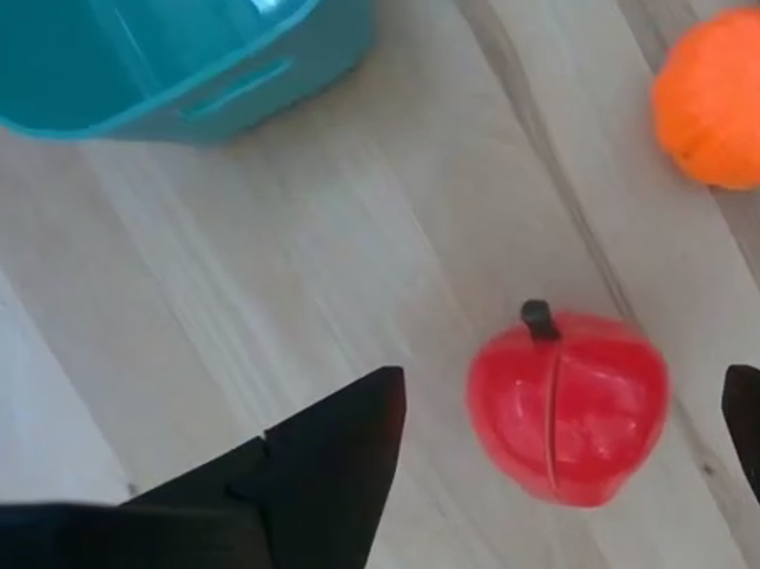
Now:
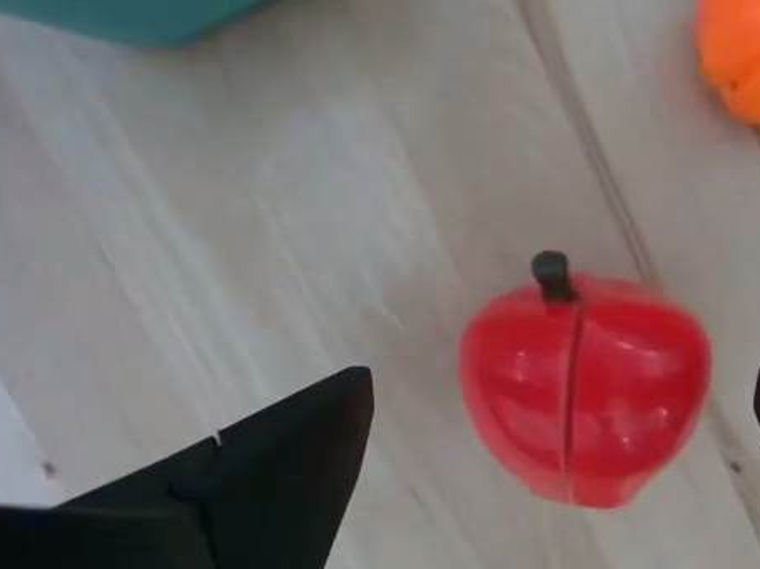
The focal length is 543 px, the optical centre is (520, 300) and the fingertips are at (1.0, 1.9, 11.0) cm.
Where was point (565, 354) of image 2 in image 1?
[549, 384]
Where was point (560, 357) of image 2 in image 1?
[546, 386]
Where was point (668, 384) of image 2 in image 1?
[636, 404]
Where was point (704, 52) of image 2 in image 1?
[659, 131]
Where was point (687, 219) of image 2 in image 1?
[655, 259]
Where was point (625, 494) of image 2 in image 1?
[606, 494]
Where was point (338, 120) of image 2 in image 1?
[358, 192]
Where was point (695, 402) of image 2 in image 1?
[658, 418]
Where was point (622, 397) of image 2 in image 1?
[598, 416]
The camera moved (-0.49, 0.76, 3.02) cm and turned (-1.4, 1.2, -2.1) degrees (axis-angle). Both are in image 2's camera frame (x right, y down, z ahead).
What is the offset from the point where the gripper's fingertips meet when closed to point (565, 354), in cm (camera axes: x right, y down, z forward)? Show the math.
In image 1: (549, 384)
Lens distortion: small
Corrected for the turn = (549, 384) rotated by (1.4, -1.2, 2.1) degrees = (535, 371)
Disparity in x = 535 - 565 = -30 px
Pixels from centre = 535 - 520 = 15 px
Depth = (focal length * move right - pixels from centre * move ahead) / disparity = (543 * (-0.49) - 15 * 3.02) / (-30) = (-266.07 - 45.3) / (-30) = -311.37 / (-30) = 10.4 cm
Right of the camera = (x - centre x) * depth / focal length = (565 - 520) * 10.4 / 543 = 0.9 cm
Down from the camera = (y - centre y) * depth / focal length = (354 - 300) * 10.4 / 543 = 1.0 cm
Offset = (right, down, depth) - fingertips = (0.9, 1.0, 10.4) - (1.0, 1.9, 11.0) = (-0.1, -0.9, -0.6) cm
Would the fingertips close on that exact spot? maybe
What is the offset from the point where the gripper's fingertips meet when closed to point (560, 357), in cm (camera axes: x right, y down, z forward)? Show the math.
In image 1: (546, 386)
Lens distortion: small
Corrected for the turn = (546, 386) rotated by (1.4, -1.2, 2.1) degrees = (532, 373)
Disparity in x = 532 - 560 = -28 px
Pixels from centre = 532 - 520 = 12 px
Depth = (focal length * move right - pixels from centre * move ahead) / disparity = (543 * (-0.49) - 12 * 3.02) / (-28) = (-266.07 - 36.24) / (-28) = -302.31 / (-28) = 10.8 cm
Right of the camera = (x - centre x) * depth / focal length = (560 - 520) * 10.8 / 543 = 0.8 cm
Down from the camera = (y - centre y) * depth / focal length = (357 - 300) * 10.8 / 543 = 1.1 cm
Offset = (right, down, depth) - fingertips = (0.8, 1.1, 10.8) - (1.0, 1.9, 11.0) = (-0.2, -0.8, -0.2) cm
Would the fingertips close on that exact spot? yes
